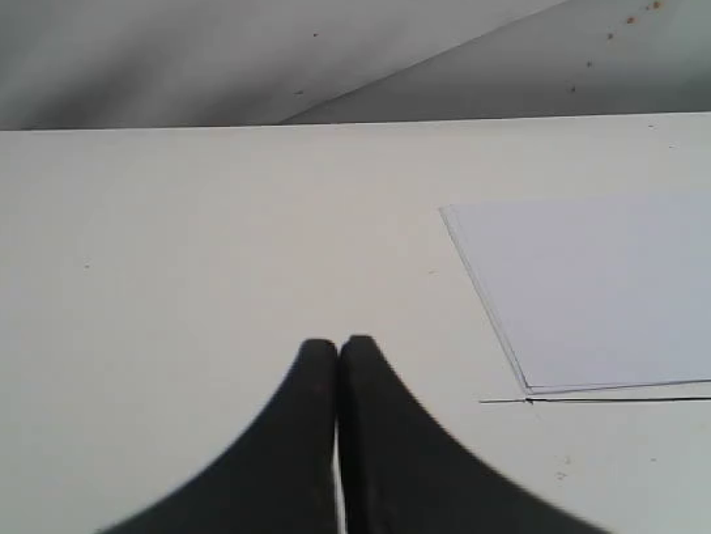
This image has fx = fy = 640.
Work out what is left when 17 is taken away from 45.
28
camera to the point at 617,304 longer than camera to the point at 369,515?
Yes.
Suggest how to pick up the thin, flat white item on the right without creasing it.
slide it to the table edge and grip it gently
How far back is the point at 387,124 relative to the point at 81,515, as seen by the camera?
I'd say 0.387 metres.
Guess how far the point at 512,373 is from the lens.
Looks like 0.406 metres.
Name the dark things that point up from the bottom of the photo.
gripper fingers
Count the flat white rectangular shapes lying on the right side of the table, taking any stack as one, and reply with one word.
one
